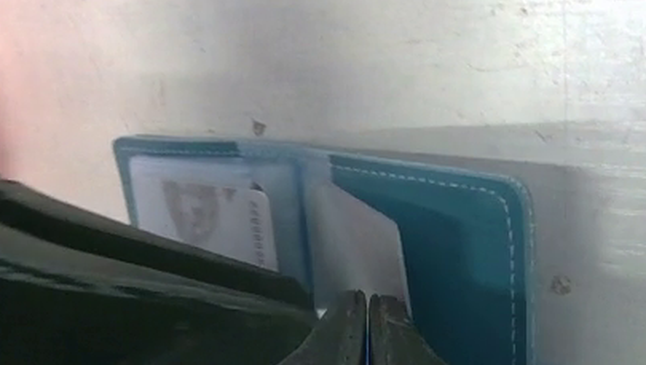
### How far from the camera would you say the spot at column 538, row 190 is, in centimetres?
Roughly 15 cm from the viewpoint.

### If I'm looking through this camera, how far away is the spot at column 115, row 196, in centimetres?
Close to 26 cm.

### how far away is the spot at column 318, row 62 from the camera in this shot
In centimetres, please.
Looks like 18 cm.

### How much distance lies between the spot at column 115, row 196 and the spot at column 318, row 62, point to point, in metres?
About 0.11 m apart.

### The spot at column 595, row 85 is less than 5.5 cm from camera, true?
No.

